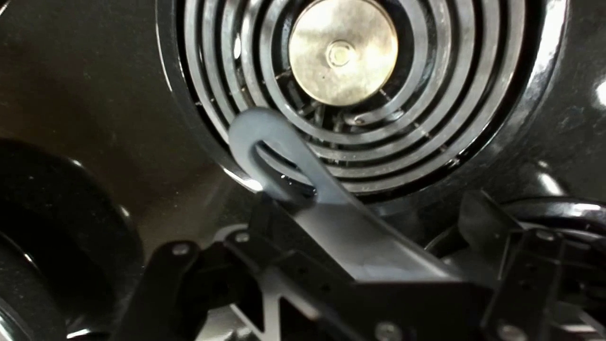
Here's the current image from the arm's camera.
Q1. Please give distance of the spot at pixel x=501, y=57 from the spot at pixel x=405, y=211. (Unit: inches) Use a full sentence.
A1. A straight line from the spot at pixel x=501, y=57 to the spot at pixel x=405, y=211 would be 4.6 in long.

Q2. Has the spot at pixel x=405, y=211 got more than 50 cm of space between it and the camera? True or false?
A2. False

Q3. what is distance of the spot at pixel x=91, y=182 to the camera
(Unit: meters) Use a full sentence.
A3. The camera is separated from the spot at pixel x=91, y=182 by 0.287 m.

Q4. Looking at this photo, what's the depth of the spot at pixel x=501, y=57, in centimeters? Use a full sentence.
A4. The camera is separated from the spot at pixel x=501, y=57 by 19.0 cm.

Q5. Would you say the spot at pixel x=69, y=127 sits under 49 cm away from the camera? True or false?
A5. True

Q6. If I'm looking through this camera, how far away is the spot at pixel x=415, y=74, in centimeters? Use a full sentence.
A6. The spot at pixel x=415, y=74 has a depth from the camera of 19.9 cm.

